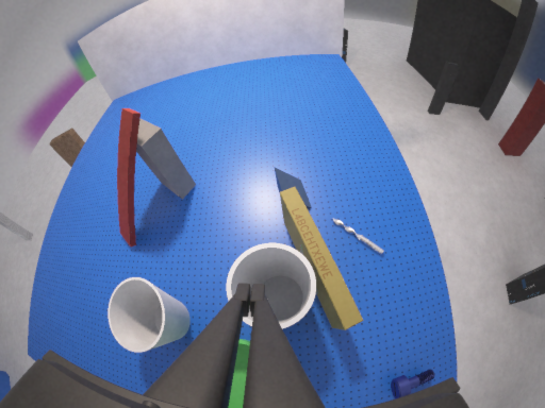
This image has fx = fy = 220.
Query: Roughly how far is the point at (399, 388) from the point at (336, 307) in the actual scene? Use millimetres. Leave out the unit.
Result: 146
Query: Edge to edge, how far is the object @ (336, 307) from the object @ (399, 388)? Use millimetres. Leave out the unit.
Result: 101
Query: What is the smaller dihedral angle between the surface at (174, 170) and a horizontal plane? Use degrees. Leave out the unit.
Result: 90
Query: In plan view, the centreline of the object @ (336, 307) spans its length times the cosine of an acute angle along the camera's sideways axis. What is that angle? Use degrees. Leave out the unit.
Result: 69
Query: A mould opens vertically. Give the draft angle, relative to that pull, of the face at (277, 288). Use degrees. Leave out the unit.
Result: 90
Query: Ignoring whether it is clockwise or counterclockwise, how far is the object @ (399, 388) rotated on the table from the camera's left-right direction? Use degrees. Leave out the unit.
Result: 7
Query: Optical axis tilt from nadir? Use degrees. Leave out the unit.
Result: 31
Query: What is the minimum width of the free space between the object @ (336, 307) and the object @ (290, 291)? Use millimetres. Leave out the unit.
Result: 7
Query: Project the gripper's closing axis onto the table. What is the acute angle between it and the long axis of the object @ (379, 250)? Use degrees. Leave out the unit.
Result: 40
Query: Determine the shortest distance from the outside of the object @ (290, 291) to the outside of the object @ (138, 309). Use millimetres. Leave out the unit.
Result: 76
